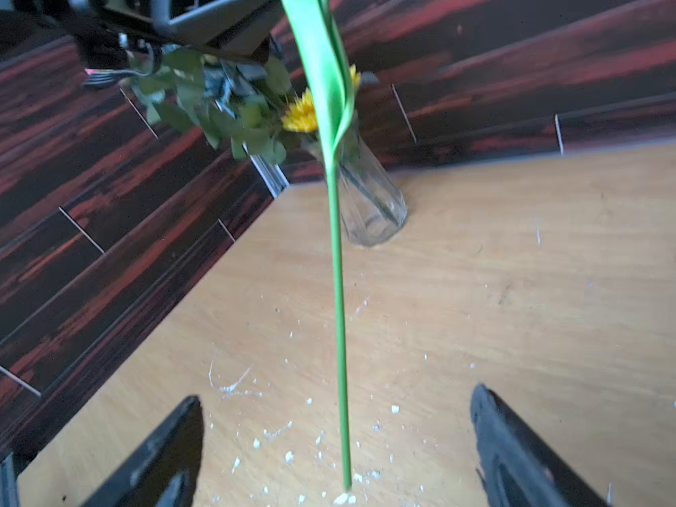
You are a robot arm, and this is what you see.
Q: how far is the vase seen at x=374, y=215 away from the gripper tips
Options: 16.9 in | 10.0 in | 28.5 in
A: 16.9 in
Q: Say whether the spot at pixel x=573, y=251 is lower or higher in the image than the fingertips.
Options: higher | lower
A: higher
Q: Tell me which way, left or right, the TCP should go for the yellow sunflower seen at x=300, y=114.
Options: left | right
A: left
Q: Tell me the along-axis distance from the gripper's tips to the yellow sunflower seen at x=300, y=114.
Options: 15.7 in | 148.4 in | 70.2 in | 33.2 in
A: 15.7 in
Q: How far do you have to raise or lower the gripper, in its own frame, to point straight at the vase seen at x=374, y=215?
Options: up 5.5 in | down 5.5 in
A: down 5.5 in
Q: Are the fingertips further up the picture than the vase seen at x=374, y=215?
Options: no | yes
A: no
